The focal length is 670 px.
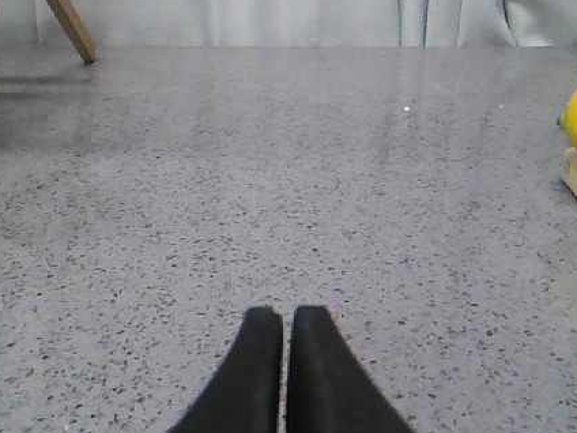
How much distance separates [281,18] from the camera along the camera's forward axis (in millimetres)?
672

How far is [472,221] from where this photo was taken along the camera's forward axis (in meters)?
0.34

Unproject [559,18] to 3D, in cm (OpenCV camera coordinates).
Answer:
(27.0, -19.7, 65.9)

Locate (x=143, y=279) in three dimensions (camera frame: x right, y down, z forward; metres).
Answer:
(-0.064, 0.028, 0.299)

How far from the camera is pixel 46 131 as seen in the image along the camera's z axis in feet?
1.52

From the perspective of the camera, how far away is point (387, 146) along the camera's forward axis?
0.43 m

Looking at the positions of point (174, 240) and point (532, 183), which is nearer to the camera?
point (174, 240)

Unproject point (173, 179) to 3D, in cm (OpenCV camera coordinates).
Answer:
(-6.7, -2.2, 39.2)

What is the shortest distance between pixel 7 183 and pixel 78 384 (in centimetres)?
19.0

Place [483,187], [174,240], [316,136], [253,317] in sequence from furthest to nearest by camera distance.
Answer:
[316,136] → [483,187] → [174,240] → [253,317]

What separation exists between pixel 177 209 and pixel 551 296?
18.8 cm

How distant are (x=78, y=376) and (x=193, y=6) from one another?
19.79 inches

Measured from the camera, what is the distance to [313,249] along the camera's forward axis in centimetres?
31.9

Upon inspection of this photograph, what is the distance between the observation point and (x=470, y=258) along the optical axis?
31.2 centimetres

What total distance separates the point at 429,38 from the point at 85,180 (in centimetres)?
41.8

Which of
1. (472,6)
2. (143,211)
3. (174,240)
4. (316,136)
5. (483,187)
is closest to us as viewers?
(174,240)

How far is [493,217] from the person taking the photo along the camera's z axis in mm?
348

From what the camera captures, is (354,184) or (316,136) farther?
(316,136)

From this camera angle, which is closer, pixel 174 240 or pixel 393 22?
pixel 174 240

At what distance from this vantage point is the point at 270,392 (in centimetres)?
8.7

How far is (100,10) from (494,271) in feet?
1.69

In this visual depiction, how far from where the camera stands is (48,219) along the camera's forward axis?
349mm

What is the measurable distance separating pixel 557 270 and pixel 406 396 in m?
0.11
